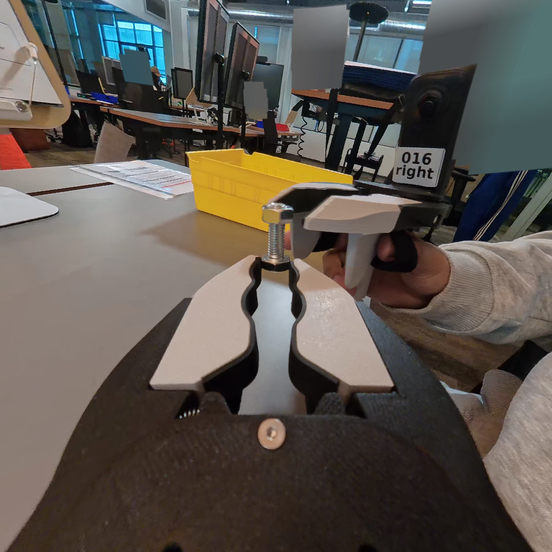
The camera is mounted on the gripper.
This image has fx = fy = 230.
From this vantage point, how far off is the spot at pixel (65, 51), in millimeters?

4403 mm

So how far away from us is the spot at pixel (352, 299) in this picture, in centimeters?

9.4 cm

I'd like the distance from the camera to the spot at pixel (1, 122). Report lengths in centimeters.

27.6 cm

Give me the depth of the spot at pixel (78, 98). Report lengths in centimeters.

316.3 cm

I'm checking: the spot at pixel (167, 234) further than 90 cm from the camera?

no

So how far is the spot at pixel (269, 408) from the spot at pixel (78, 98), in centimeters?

474.7 cm

